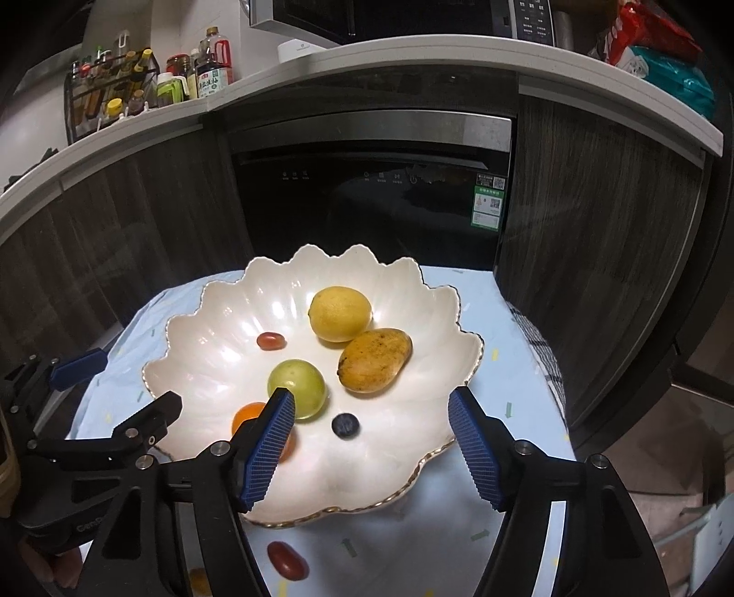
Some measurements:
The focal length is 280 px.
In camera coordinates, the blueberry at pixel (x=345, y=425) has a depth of 20.4 cm.
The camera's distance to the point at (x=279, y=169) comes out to 49.5 cm.
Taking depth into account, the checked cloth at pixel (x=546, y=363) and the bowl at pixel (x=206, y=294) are 36.7 cm apart.
